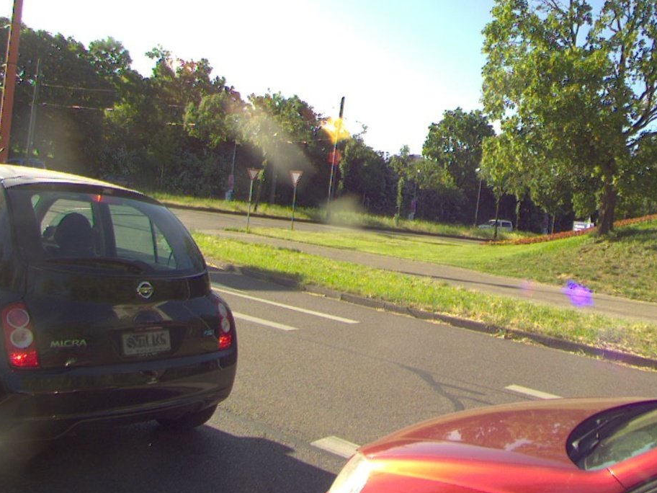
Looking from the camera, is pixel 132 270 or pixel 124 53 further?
pixel 124 53

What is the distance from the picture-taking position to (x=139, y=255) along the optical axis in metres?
4.14

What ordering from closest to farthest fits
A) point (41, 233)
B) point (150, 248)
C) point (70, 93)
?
point (41, 233) < point (150, 248) < point (70, 93)

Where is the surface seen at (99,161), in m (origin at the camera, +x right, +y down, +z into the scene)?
(-21.97, -8.02, 73.09)

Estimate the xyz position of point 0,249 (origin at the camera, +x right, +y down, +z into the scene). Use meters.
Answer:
(-1.60, 0.01, 3.78)

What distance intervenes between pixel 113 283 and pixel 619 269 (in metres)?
18.6

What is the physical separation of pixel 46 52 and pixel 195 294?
6937cm

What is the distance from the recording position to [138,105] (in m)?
75.5

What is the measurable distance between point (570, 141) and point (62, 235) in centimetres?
1784

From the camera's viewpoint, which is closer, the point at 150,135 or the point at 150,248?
the point at 150,248

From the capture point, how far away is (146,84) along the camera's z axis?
250 ft

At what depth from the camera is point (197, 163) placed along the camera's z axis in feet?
251

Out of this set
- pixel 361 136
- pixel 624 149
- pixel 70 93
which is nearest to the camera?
pixel 624 149

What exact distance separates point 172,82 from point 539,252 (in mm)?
59405

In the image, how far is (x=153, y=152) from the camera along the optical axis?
7634 centimetres

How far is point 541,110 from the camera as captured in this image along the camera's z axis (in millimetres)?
19195

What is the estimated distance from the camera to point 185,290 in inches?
171

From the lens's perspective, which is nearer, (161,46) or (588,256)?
(588,256)

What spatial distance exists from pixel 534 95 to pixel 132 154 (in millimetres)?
61033

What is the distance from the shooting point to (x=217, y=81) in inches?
3146

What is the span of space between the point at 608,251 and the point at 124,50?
65.6m

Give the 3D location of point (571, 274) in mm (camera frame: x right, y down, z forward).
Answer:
(7112, 789, 20058)

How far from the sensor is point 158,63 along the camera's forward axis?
253 ft
